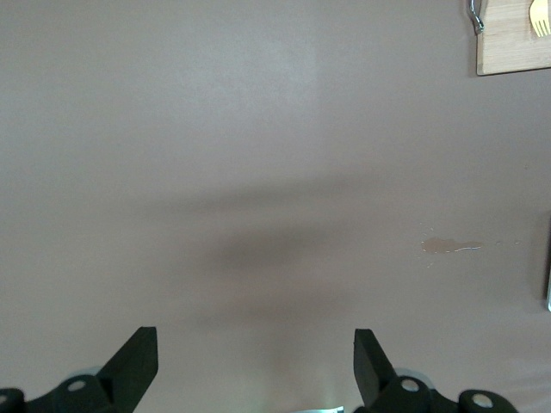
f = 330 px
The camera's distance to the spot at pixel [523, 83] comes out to 20.7 inches.
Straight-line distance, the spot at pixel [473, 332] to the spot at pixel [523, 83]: 17.8 inches.
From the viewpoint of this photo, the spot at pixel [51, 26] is 18.4 inches away.
